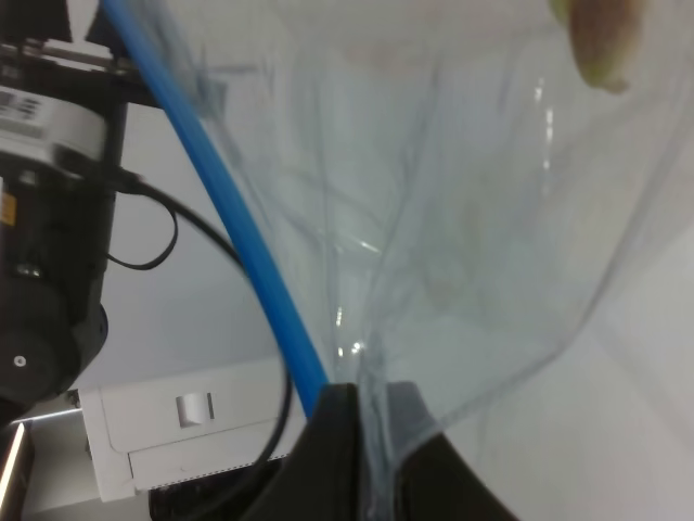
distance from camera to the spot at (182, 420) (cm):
92.8
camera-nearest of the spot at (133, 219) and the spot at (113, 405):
spot at (133, 219)
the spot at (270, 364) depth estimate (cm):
93.6
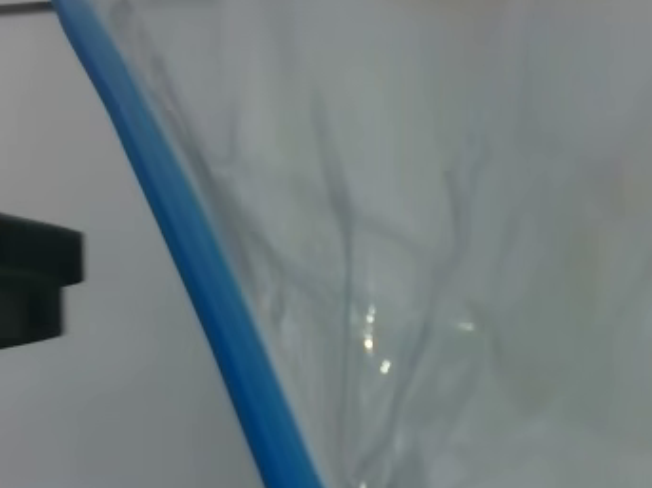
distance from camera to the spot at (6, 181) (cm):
67.1
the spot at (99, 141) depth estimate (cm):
67.7
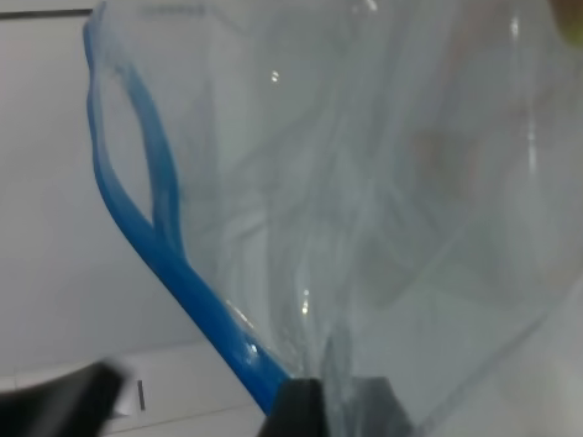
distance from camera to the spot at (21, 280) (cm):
69.8
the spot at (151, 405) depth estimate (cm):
93.6
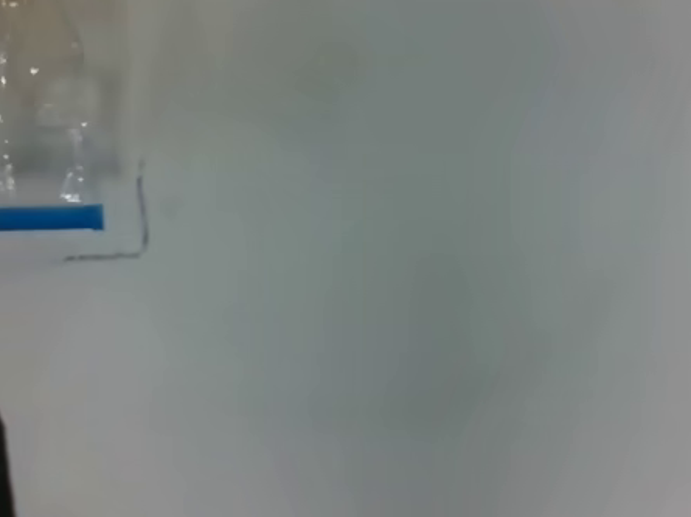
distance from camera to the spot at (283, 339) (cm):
37.2
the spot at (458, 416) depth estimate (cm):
36.0
